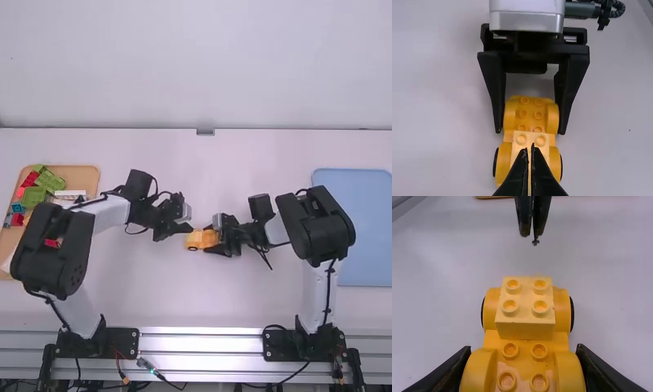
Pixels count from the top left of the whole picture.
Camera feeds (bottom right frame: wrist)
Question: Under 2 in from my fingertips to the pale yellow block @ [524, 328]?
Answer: Yes.

